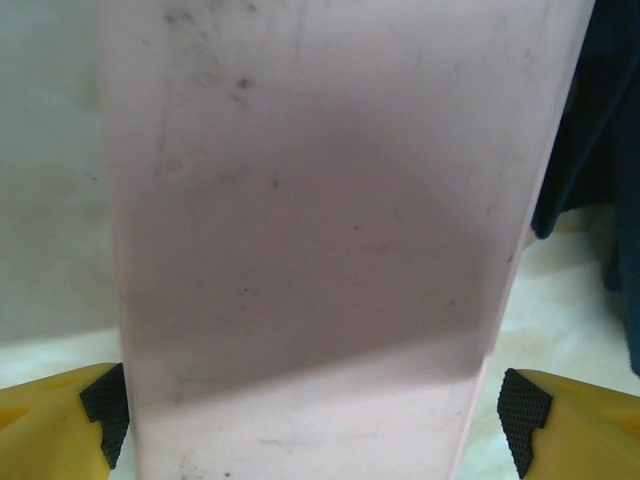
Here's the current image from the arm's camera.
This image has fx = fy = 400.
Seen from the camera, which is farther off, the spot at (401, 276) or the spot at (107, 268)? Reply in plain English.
The spot at (107, 268) is more distant.
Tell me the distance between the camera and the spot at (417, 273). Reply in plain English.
It's 8.1 centimeters away.
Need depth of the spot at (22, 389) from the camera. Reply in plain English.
The spot at (22, 389) sits about 7.6 centimeters away.
